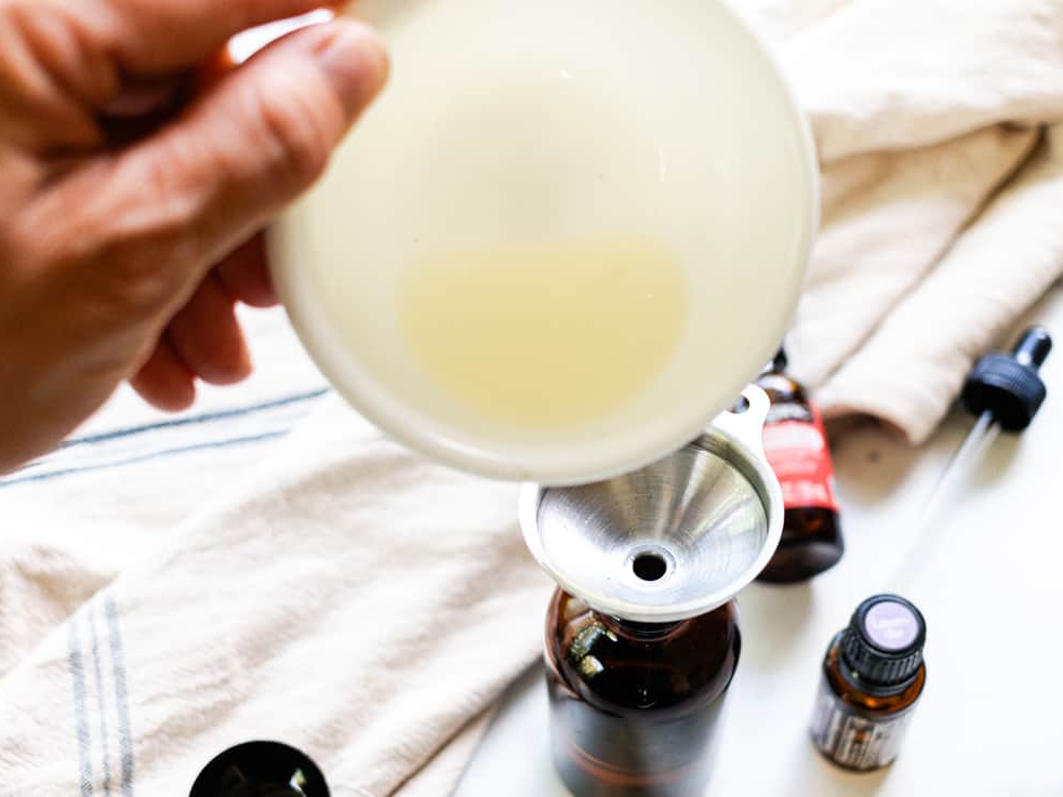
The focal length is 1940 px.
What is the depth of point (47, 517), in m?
0.543
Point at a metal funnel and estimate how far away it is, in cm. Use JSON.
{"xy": [664, 525], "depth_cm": 47.5}
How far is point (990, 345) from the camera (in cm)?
58.7
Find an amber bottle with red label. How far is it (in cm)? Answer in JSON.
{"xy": [799, 479], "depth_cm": 53.1}
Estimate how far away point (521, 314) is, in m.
0.405
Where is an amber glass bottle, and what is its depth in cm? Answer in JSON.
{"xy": [637, 707], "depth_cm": 47.1}
